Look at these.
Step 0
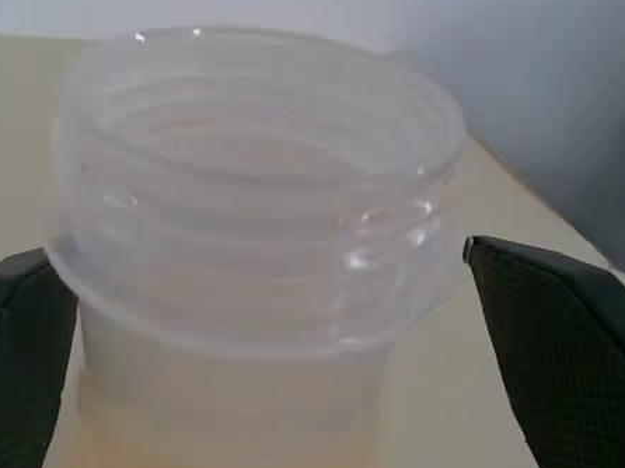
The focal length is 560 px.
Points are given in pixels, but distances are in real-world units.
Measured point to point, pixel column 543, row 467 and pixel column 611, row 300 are 1 in apart.
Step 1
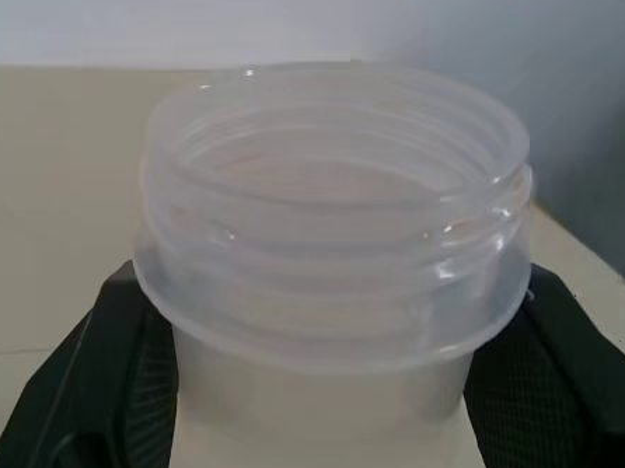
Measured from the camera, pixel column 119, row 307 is 3 in away.
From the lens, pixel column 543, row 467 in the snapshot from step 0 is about 3 in away.
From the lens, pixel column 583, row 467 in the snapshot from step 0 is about 3 in away.
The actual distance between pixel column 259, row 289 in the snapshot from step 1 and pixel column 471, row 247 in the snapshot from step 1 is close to 1 in.
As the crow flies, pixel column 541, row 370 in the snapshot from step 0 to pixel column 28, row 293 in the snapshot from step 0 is 3 in.
